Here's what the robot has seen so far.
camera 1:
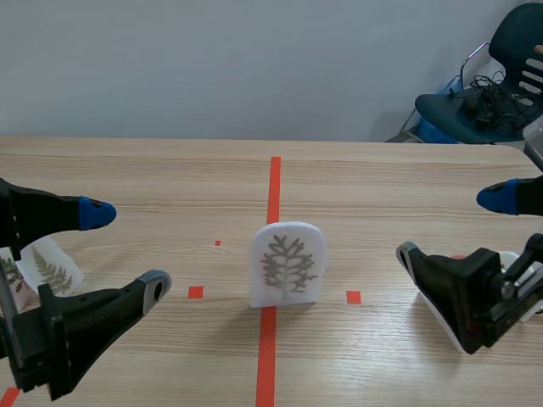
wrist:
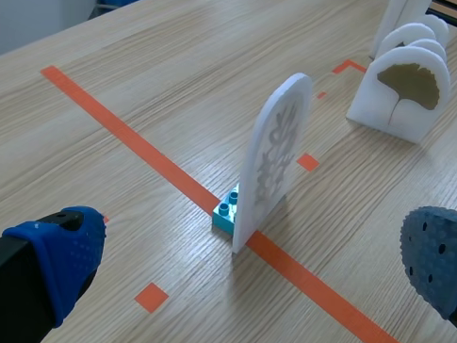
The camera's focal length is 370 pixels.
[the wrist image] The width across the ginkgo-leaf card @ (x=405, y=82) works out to 90 mm.
